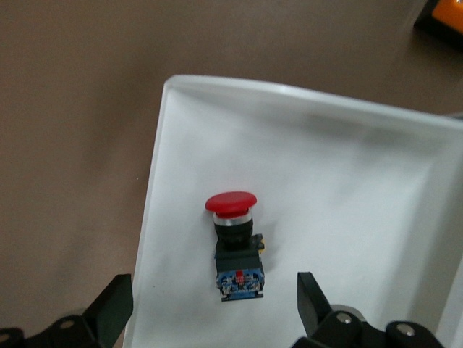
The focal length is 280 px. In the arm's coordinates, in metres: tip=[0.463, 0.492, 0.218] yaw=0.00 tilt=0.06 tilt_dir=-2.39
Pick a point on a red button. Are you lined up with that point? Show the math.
Red button: pixel (228, 204)
Spot straight below the gripper: (226, 219)
Error right in the image ≈ 0.004 m
Error up in the image ≈ 0.014 m
Image right, in the arm's axes = (cos(yaw), sin(yaw)) = (cos(0.00), sin(0.00)) = (1.000, 0.000)
Image up, in the arm's axes = (-sin(yaw), cos(yaw)) = (0.000, 1.000)
Move = error right × image right + error up × image up = 0.004 × (1.000, 0.000) + 0.014 × (0.000, 1.000) = (0.004, 0.014) m
New position = tip + move = (0.463, 0.492) + (0.004, 0.014) = (0.467, 0.506) m
Length of the move = √(0.004² + 0.014²) = 0.015 m
Lined up (within 0.02 m)? 0.015 < 0.02, so yes
